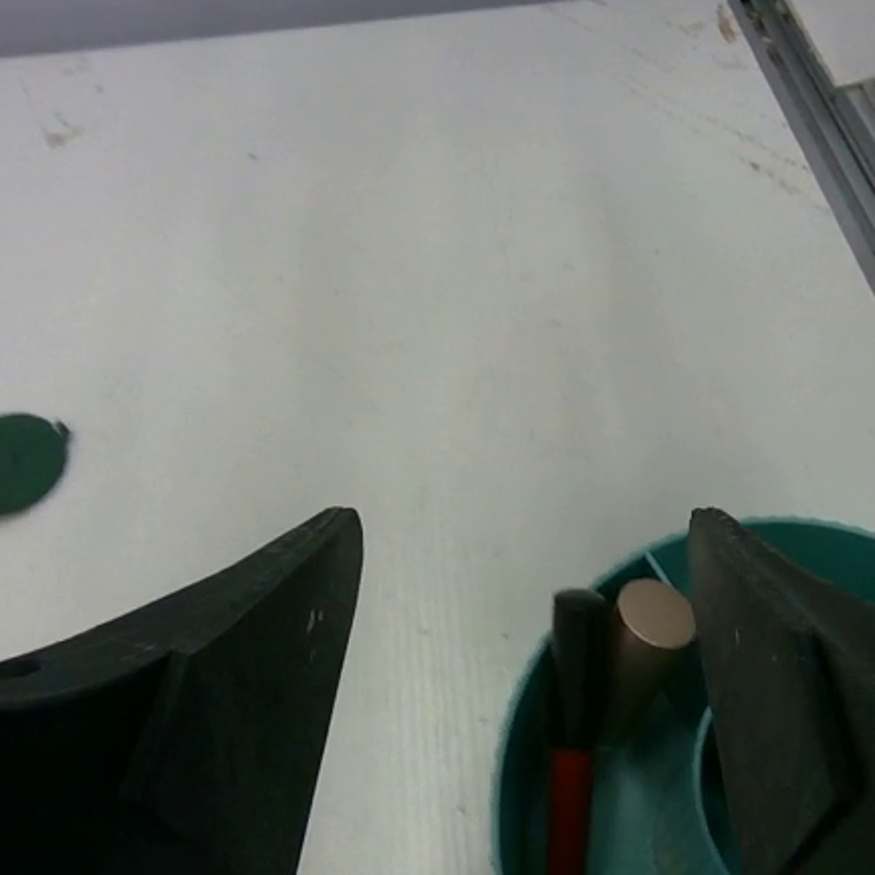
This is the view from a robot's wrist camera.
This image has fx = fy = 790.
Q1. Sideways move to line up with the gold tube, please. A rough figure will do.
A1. right by 3 cm

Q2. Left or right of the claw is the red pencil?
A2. right

